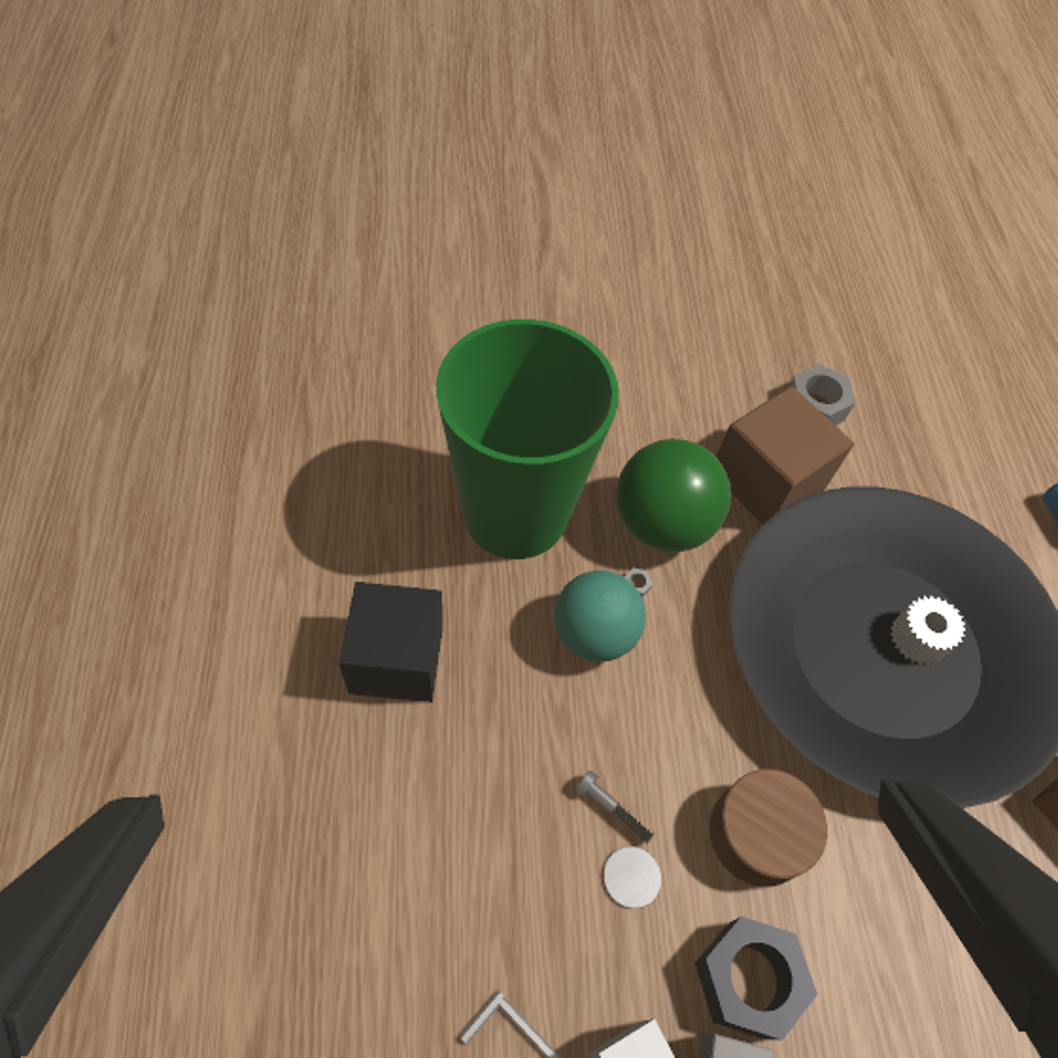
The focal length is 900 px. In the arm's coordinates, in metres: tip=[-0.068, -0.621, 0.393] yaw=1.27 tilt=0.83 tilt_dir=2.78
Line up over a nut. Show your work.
Nut: pixel (783, 964)
Spot straight below the gripper: (479, 976)
Error right in the picture: about 0.120 m
Error up in the picture: about 0.001 m
Picture right, in the arm's axes = (cos(yaw), sin(yaw)) = (cos(1.27), sin(1.27)) = (0.296, 0.955)
Picture up, in the arm's axes = (-sin(yaw), cos(yaw)) = (-0.955, 0.296)
Move = error right * picture right + error up * picture up = 0.120 * (0.296, 0.955) + 0.001 * (-0.955, 0.296) = (0.035, 0.115) m
Target = tip + move = (-0.068, -0.621) + (0.035, 0.115) = (-0.033, -0.506) m
Distance to move = sqrt(0.035^2 + 0.115^2) = 0.120 m
Lined up already (within 0.02 m)? 0.120 >= 0.02, so no
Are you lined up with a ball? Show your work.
Ball: pixel (599, 616)
Spot straight below the gripper: (479, 976)
Error right in the picture: about 0.052 m
Error up in the picture: about 0.140 m
Picture right, in the arm's axes = (cos(yaw), sin(yaw)) = (cos(1.27), sin(1.27)) = (0.296, 0.955)
Picture up, in the arm's axes = (-sin(yaw), cos(yaw)) = (-0.955, 0.296)
Move = error right * picture right + error up * picture up = 0.052 * (0.296, 0.955) + 0.140 * (-0.955, 0.296) = (-0.118, 0.091) m
Target = tip + move = (-0.068, -0.621) + (-0.118, 0.091) = (-0.186, -0.530) m
Distance to move = sqrt((-0.118)^2 + 0.091^2) = 0.149 m
Lined up (within 0.02 m)? 0.149 >= 0.02, so no
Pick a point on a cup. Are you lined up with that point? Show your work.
Cup: pixel (524, 414)
Spot straight below the gripper: (479, 976)
Error right in the picture: about 0.021 m
Error up in the picture: about 0.246 m
Picture right, in the arm's axes = (cos(yaw), sin(yaw)) = (cos(1.27), sin(1.27)) = (0.296, 0.955)
Picture up, in the arm's axes = (-sin(yaw), cos(yaw)) = (-0.955, 0.296)
Move = error right * picture right + error up * picture up = 0.021 * (0.296, 0.955) + 0.246 * (-0.955, 0.296) = (-0.229, 0.093) m
Target = tip + move = (-0.068, -0.621) + (-0.229, 0.093) = (-0.297, -0.528) m
Distance to move = sqrt((-0.229)^2 + 0.093^2) = 0.247 m
Lined up (within 0.02 m)? 0.247 >= 0.02, so no
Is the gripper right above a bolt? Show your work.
Bolt: pixel (611, 803)
Spot straight below the gripper: (479, 976)
Error right in the picture: about 0.057 m
Error up in the picture: about 0.066 m
Picture right, in the arm's axes = (cos(yaw), sin(yaw)) = (cos(1.27), sin(1.27)) = (0.296, 0.955)
Picture up, in the arm's axes = (-sin(yaw), cos(yaw)) = (-0.955, 0.296)
Move = error right * picture right + error up * picture up = 0.057 * (0.296, 0.955) + 0.066 * (-0.955, 0.296) = (-0.046, 0.074) m
Target = tip + move = (-0.068, -0.621) + (-0.046, 0.074) = (-0.114, -0.547) m
Distance to move = sqrt((-0.046)^2 + 0.074^2) = 0.087 m
Lined up (within 0.02 m)? 0.087 >= 0.02, so no
